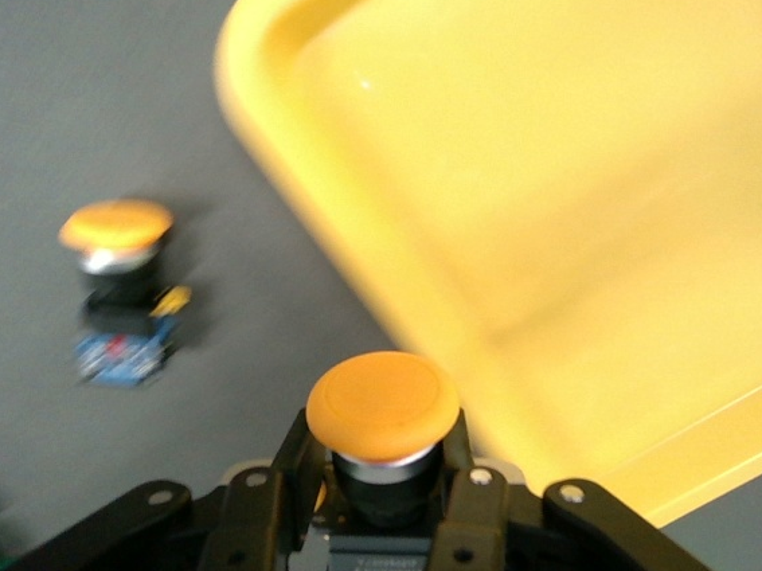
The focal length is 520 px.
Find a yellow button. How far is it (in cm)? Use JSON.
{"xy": [381, 406], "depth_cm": 13.0}
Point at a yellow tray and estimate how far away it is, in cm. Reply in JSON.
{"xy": [554, 145], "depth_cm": 23.6}
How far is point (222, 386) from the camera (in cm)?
26.8
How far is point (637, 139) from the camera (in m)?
0.238
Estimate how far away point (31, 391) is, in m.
0.261
